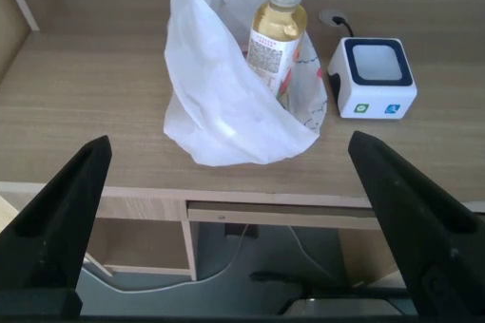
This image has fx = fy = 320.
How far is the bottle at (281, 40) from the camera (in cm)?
40.3
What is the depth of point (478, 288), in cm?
6.9
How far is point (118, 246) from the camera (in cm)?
96.5
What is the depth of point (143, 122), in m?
0.469
